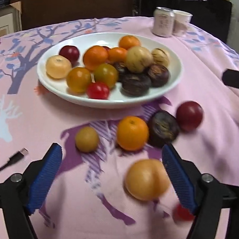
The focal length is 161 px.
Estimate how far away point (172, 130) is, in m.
0.18
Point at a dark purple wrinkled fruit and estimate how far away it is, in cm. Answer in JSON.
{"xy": [163, 129], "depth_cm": 18.0}
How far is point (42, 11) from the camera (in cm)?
91.5
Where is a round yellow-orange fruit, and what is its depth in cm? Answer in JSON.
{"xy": [146, 179], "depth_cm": 12.8}
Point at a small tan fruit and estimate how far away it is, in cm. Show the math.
Location: (87, 139)
Opposite edges: (83, 126), (90, 153)
Apparent span = √((90 - 83)² + (153 - 126)²) = 28 px
True span ≈ 3.0 cm
Distance = focal length · true span / apparent span = 161 · 3.0 / 28 = 17.2 cm
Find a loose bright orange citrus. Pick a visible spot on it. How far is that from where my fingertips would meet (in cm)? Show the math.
Where the fingertips would meet: pixel (111, 146), depth ≈ 13.1 cm
Loose bright orange citrus: pixel (132, 133), depth ≈ 16.2 cm
Forward = object depth - fingertip depth = 16.2 - 13.1 = 3.1 cm
Right of the fingertips ≈ 2.2 cm
Down from the fingertips ≈ -0.6 cm
Total distance = √(forward² + right² + down²) = √(3.1² + 2.2² + (-0.6)²) = 3.8 cm
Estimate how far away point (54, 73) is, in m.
0.25
